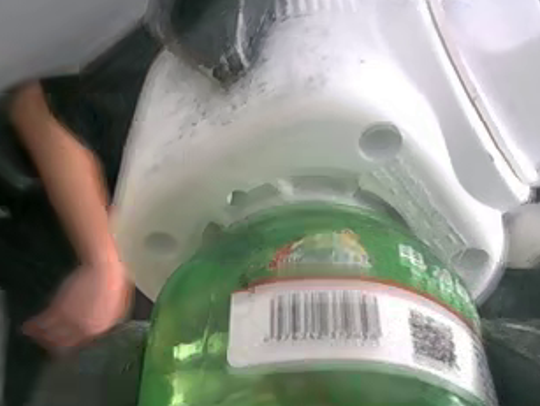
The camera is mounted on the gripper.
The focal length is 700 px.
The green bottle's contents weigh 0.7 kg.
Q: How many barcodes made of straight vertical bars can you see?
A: One
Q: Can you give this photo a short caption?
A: Green bottle against a white device
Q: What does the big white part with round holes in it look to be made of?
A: Plastic, by the look of it
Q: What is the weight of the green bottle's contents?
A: 0.7 kg
Q: I need to know which of the green bottle located at (322, 405) and point (292, 123) is farther from the camera.
A: point (292, 123)
